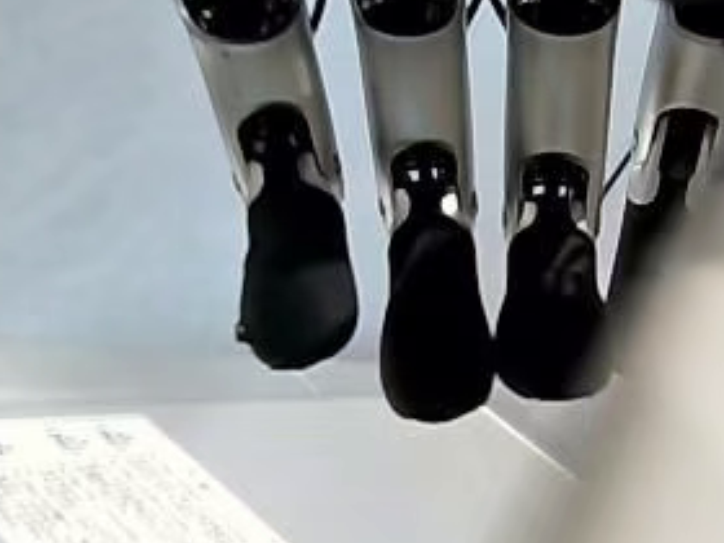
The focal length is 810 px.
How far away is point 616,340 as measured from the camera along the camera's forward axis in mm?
109

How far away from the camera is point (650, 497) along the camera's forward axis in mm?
75

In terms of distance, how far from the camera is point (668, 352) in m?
0.093

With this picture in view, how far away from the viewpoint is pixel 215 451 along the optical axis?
27.9cm

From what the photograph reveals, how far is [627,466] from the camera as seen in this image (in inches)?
2.97

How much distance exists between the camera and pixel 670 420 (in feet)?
0.266

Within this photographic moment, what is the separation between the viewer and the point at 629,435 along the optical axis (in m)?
0.079

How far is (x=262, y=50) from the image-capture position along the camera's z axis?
11.4cm

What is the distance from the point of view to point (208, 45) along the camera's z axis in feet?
0.369
